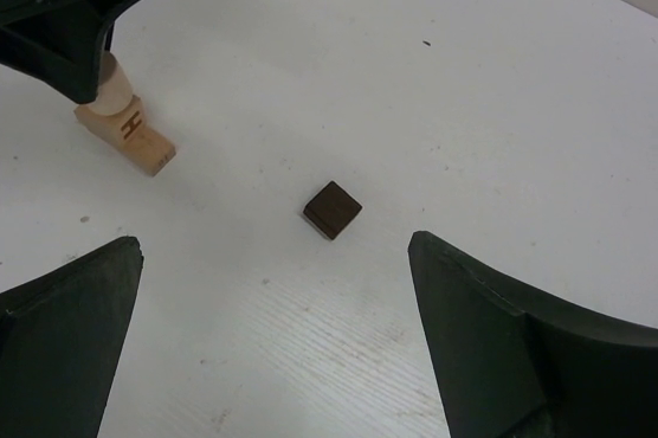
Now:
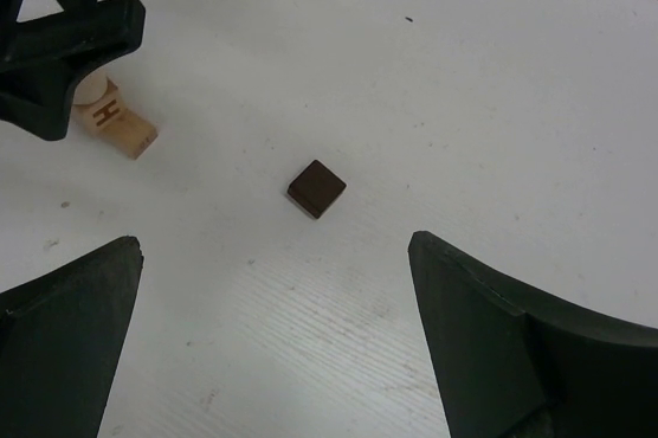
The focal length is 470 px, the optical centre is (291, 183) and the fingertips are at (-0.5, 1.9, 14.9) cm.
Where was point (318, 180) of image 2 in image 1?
[334, 201]
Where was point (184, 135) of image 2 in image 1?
[201, 153]
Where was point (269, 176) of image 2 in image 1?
[285, 196]
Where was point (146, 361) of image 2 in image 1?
[158, 378]
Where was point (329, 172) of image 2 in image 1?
[345, 193]
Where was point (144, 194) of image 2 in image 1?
[161, 211]
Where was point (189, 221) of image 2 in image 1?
[204, 239]
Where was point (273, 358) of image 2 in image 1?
[286, 379]
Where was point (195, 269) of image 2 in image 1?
[209, 286]
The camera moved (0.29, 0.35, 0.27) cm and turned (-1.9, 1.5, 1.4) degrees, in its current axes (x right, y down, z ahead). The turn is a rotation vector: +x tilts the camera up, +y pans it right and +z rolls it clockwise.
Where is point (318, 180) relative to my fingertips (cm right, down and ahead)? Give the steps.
Match in image 1: (334, 201)
Lens distortion: small
Corrected for the turn = (334, 201) rotated by (1.9, -1.5, -1.4) degrees = (322, 184)
Parallax in x = 322 - 318 = 4 px, too small to triangulate
Depth ≈ 32.6 cm
Right of the camera = (x - centre x) * depth / focal length = (318 - 291) * 32.6 / 470 = 1.9 cm
Down from the camera = (y - centre y) * depth / focal length = (180 - 183) * 32.6 / 470 = -0.2 cm
From the fingertips = (right, down, depth) - fingertips = (1.9, -0.2, 32.6) - (-0.5, 1.9, 14.9) = (2.4, -2.1, 17.7) cm
Between the fingers? no
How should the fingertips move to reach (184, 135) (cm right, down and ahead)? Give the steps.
Match in image 1: (201, 153)
Lens distortion: small
Corrected for the turn = (201, 153) rotated by (1.9, -1.5, -1.4) degrees = (187, 139)
Parallax in y = 139 - 135 = 4 px, too small to triangulate
Depth ≈ 34.2 cm
Right of the camera = (x - centre x) * depth / focal length = (184 - 291) * 34.2 / 470 = -7.8 cm
Down from the camera = (y - centre y) * depth / focal length = (135 - 183) * 34.2 / 470 = -3.5 cm
From the fingertips = (right, down, depth) - fingertips = (-7.8, -3.5, 34.2) - (-0.5, 1.9, 14.9) = (-7.3, -5.4, 19.3) cm
Between the fingers? no
